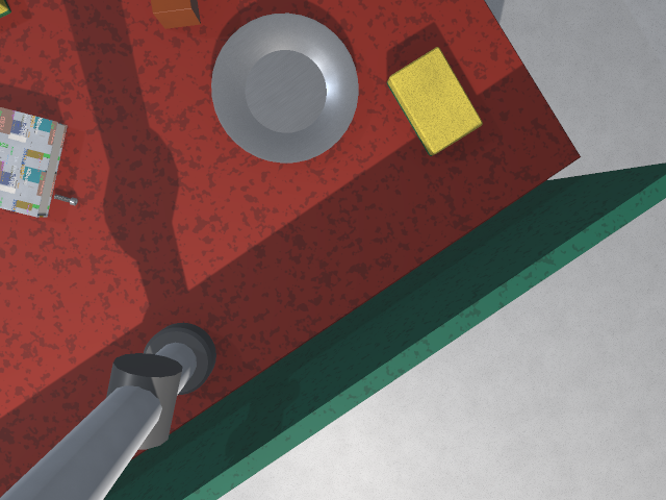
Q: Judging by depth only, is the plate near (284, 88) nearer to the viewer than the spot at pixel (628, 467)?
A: Yes
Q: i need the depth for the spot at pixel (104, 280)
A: 63 cm
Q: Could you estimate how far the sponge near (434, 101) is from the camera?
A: 60 cm
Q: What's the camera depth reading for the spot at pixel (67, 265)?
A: 62 cm
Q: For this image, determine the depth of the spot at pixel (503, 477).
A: 134 cm
